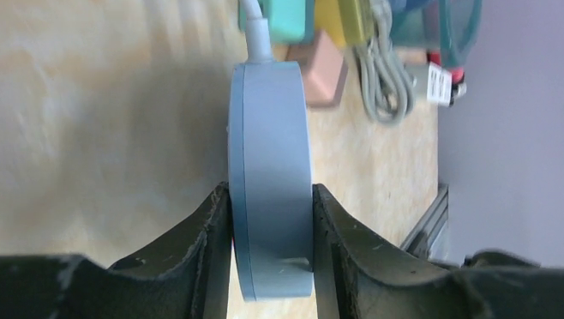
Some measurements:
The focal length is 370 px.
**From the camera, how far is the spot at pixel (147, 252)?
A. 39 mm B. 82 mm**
B

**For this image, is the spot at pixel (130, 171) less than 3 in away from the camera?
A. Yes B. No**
B

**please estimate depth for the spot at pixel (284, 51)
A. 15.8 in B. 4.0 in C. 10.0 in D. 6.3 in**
C

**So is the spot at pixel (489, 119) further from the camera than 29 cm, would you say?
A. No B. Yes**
B

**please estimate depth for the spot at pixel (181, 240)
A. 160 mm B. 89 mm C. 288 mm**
B

